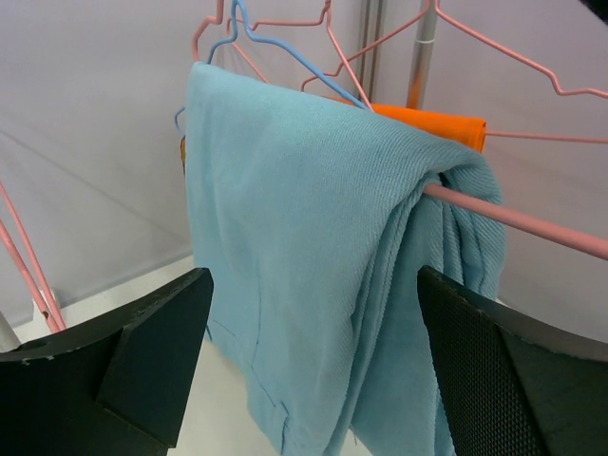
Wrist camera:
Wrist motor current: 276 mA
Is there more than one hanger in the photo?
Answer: Yes
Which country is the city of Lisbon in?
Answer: Portugal
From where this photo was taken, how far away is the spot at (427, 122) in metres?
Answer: 0.433
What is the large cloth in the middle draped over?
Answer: A hanger bar
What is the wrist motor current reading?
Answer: 276 mA
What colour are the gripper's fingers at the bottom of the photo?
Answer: Black
